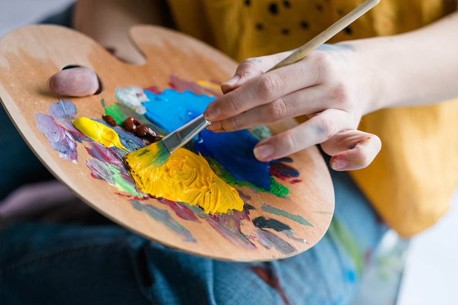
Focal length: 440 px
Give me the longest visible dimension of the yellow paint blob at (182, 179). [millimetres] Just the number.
90
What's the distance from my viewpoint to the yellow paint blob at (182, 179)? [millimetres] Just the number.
313
